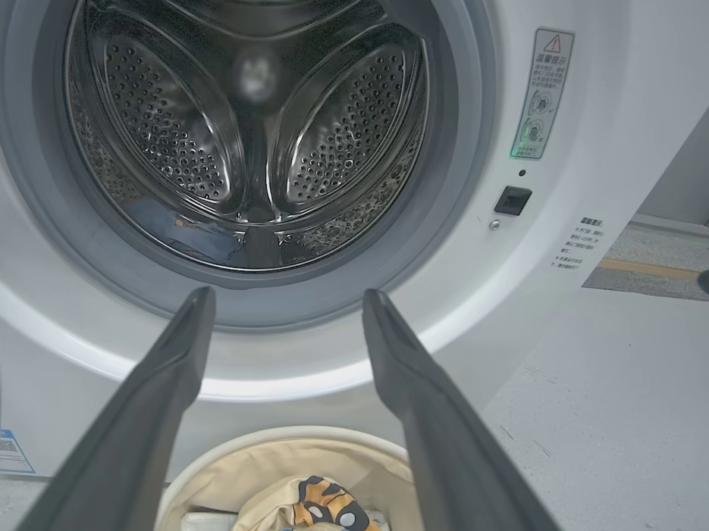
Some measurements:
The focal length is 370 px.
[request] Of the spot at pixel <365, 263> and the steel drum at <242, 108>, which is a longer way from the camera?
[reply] the steel drum at <242, 108>
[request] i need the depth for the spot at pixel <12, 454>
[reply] 0.381 m
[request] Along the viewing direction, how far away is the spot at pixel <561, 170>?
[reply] 0.293 m
